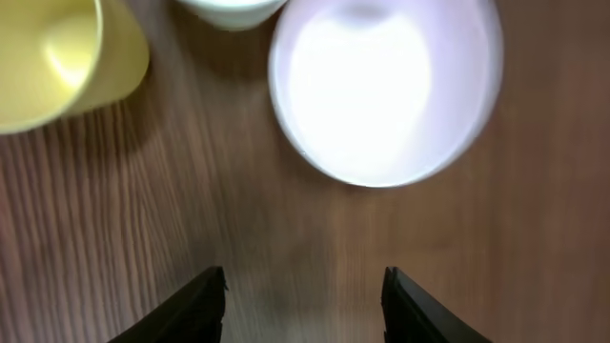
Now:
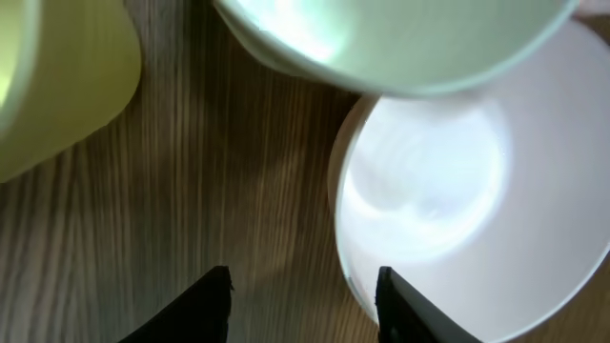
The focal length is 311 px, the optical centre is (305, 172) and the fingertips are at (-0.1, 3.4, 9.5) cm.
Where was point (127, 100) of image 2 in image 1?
[144, 71]
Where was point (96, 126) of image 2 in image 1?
[131, 89]
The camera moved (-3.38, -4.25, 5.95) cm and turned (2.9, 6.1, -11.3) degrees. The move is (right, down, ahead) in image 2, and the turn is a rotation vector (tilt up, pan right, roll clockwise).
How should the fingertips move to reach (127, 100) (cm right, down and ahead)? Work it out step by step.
In image 1: (144, 71)
Lens distortion: small
With the camera's turn undone = (144, 71) rotated by (-2.9, -6.1, 11.3) degrees = (126, 49)
Disparity in y = 49 - 100 = -51 px
Pixels from centre = 49 - 172 = -123 px
Depth = (focal length * move down - pixels from centre * move ahead) / disparity = (311 * (-4.25) - (-123) * 5.95) / (-51) = (-1321.75 - (-731.85)) / (-51) = -589.9 / (-51) = 11.6 cm
Right of the camera = (x - centre x) * depth / focal length = (127 - 305) * 11.6 / 311 = -6.6 cm
Down from the camera = (y - centre y) * depth / focal length = (100 - 172) * 11.6 / 311 = -2.7 cm
Offset = (right, down, depth) - fingertips = (-6.6, -2.7, 11.6) - (-0.1, 3.4, 9.5) = (-6.5, -6.1, 2.1) cm
Between the fingers? no
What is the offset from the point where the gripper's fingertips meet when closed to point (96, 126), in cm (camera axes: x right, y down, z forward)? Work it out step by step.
In image 1: (131, 89)
Lens distortion: small
With the camera's turn undone = (131, 89) rotated by (-2.9, -6.1, 11.3) degrees = (108, 63)
Disparity in y = 63 - 126 = -63 px
Pixels from centre = 63 - 172 = -109 px
Depth = (focal length * move down - pixels from centre * move ahead) / disparity = (311 * (-4.25) - (-109) * 5.95) / (-63) = (-1321.75 - (-648.55)) / (-63) = -673.2 / (-63) = 10.7 cm
Right of the camera = (x - centre x) * depth / focal length = (96 - 305) * 10.7 / 311 = -7.2 cm
Down from the camera = (y - centre y) * depth / focal length = (126 - 172) * 10.7 / 311 = -1.6 cm
Offset = (right, down, depth) - fingertips = (-7.2, -1.6, 10.7) - (-0.1, 3.4, 9.5) = (-7.1, -5.0, 1.2) cm
Between the fingers? no
